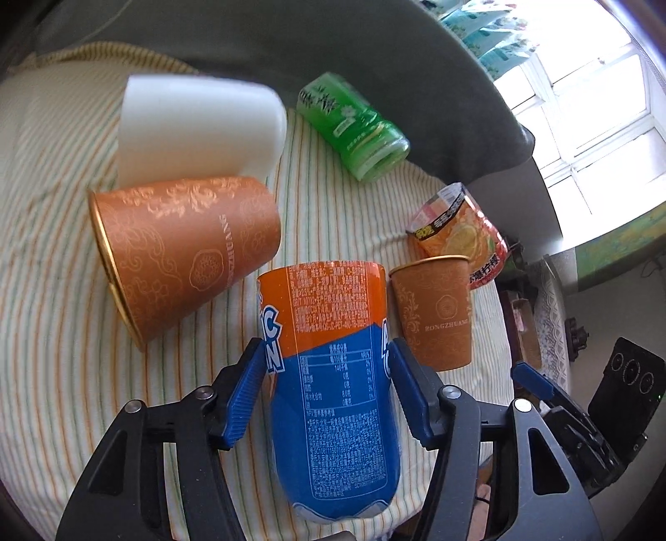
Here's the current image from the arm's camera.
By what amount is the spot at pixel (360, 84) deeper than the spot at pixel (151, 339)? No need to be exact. 0.18 meters farther.
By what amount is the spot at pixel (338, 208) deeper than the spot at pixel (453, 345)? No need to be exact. 0.05 meters farther.
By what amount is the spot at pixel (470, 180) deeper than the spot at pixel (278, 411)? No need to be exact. 0.35 meters farther.
